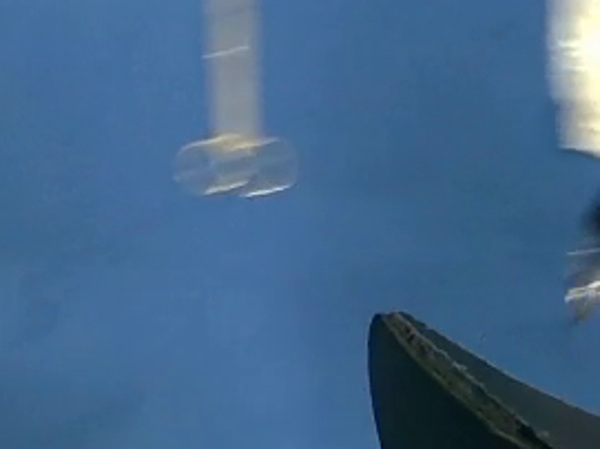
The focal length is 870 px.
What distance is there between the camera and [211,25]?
1.497ft

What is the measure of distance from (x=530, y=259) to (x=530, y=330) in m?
0.04

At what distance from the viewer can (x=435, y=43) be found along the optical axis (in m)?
0.54

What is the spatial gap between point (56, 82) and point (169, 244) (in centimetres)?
9.5

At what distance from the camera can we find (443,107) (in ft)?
1.77

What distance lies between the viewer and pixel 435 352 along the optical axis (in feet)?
0.40

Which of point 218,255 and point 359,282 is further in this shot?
point 359,282

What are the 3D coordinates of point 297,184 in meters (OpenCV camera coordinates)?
(-0.003, -0.021, 0.474)

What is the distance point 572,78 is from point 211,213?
29.0 centimetres

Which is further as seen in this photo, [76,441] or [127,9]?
[127,9]

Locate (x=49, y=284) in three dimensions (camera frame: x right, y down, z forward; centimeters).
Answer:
(-11.5, 2.7, 38.8)

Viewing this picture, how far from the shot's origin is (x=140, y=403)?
0.41 metres

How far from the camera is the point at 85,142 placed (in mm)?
407

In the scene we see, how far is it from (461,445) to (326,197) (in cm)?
37.8

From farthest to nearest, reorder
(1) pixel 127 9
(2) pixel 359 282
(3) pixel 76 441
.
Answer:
(2) pixel 359 282, (1) pixel 127 9, (3) pixel 76 441

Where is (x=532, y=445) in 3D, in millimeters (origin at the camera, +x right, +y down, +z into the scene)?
(23, 22, 92)

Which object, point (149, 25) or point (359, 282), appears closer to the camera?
point (149, 25)

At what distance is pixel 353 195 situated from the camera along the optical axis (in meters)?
0.49

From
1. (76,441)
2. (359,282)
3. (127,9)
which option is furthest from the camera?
(359,282)

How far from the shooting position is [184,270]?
1.407 ft

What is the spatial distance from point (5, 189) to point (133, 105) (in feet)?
0.26

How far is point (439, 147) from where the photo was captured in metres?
0.54

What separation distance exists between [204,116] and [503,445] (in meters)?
0.37
